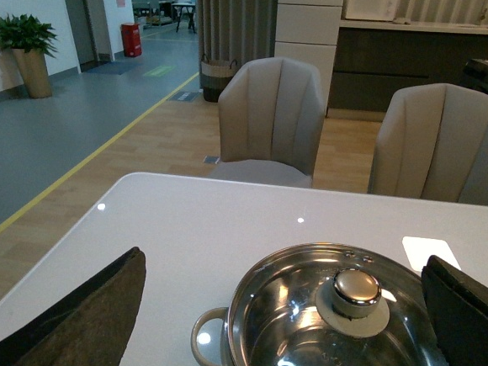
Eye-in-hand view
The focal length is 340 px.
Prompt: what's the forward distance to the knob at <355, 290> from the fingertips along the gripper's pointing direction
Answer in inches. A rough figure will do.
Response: 6 inches.

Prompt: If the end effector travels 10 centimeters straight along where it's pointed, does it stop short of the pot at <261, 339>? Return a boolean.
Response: True

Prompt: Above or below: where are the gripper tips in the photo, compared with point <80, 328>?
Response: Above.

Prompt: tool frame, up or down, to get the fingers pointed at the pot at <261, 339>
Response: Down.

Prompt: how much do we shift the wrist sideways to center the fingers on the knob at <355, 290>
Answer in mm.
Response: 85 millimeters right.

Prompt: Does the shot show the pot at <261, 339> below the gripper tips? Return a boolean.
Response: True.

